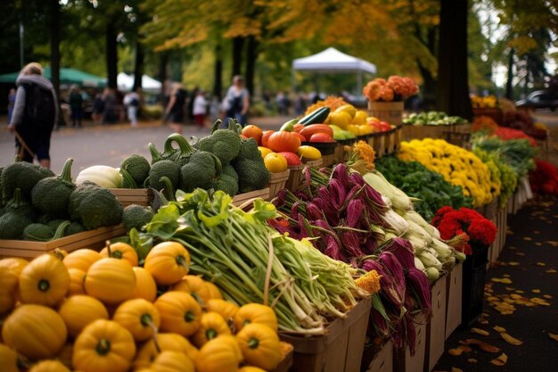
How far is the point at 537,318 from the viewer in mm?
5488

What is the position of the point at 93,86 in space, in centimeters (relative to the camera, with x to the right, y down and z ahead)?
(-1504, -808, 4825)

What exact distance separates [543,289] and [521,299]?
1.70 feet

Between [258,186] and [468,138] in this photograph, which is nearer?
[258,186]

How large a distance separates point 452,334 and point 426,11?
14.9m

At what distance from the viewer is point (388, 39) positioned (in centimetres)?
2177

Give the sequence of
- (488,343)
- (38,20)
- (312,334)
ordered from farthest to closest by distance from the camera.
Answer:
1. (38,20)
2. (488,343)
3. (312,334)

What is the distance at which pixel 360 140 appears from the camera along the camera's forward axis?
237 inches

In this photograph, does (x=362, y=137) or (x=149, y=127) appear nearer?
(x=362, y=137)

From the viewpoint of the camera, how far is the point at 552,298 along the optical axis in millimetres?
6035

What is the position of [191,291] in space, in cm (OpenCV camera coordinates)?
(-36, 43, 245)

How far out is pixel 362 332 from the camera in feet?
10.3

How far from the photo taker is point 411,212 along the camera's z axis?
16.9 feet

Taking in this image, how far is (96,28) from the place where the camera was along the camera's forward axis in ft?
97.7

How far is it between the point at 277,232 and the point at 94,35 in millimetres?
30684

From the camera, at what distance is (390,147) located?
755 cm

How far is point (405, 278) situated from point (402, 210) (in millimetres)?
1187

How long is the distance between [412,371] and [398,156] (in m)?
3.97

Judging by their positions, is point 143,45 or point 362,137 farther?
point 143,45

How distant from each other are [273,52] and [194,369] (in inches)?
1366

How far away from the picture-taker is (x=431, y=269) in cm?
444

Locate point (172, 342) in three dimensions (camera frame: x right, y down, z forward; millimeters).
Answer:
(-377, 552, 2109)

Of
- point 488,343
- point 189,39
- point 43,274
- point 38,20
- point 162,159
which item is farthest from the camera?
point 38,20
